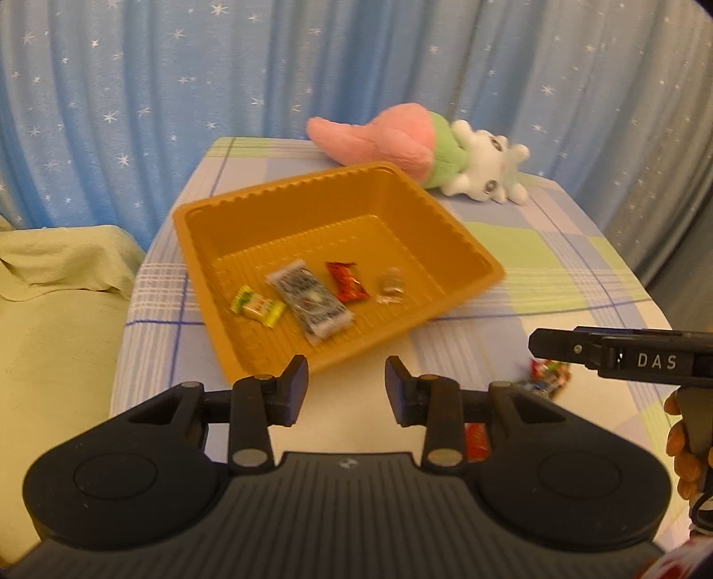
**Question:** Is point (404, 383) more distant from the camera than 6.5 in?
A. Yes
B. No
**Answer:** B

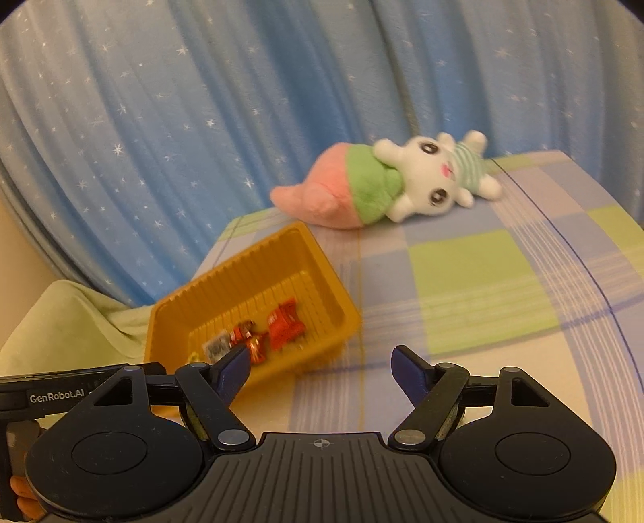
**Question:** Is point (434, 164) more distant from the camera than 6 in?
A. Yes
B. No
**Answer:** A

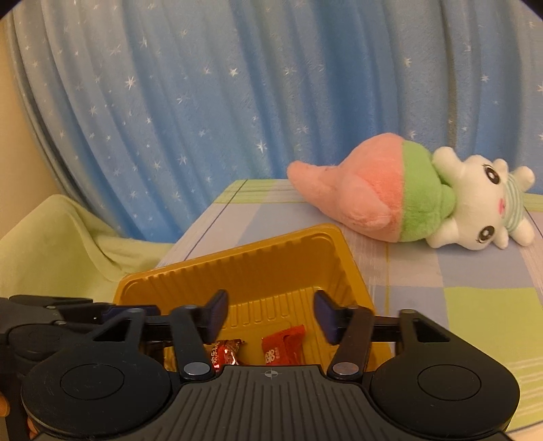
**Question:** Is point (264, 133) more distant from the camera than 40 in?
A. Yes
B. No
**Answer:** B

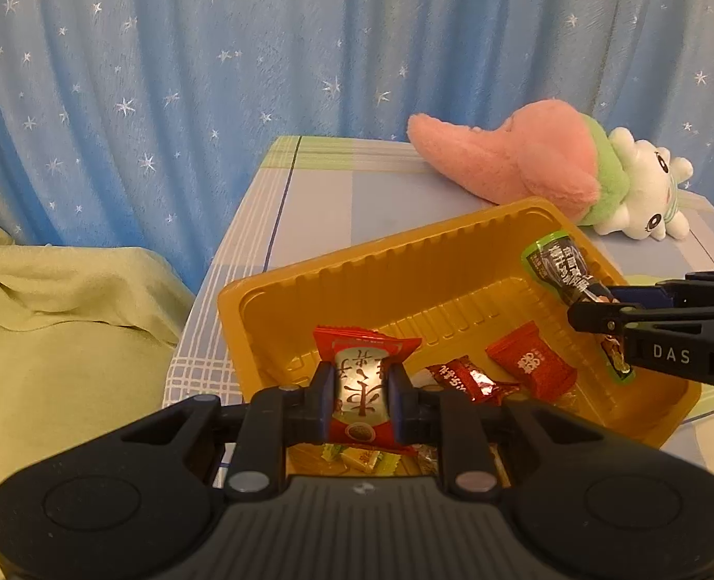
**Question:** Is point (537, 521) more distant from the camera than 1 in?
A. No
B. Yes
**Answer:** B

